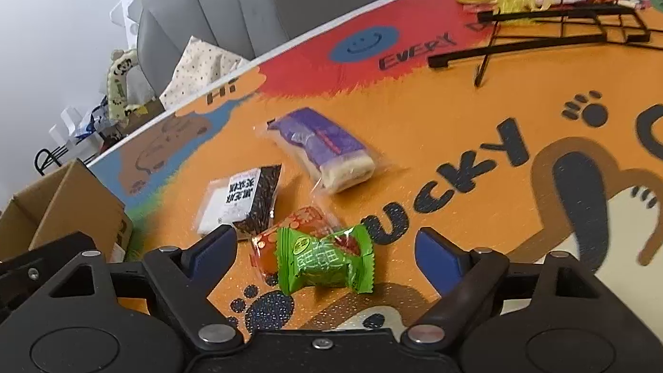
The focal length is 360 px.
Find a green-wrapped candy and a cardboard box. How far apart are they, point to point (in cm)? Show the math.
Green-wrapped candy: at (340, 258), depth ≈ 19.3 cm
Cardboard box: at (64, 202), depth ≈ 25.4 cm
Difference in the image plane ≈ 23.8 cm
Depth difference = 25.4 − 19.3 = 6.1 cm
Straight-line distance = √(difference in the image plane² + depth difference²) = √(23.8² + 6.1²) = 24.6 cm
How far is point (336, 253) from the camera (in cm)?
19.4
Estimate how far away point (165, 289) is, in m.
0.071
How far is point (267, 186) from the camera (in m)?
0.271
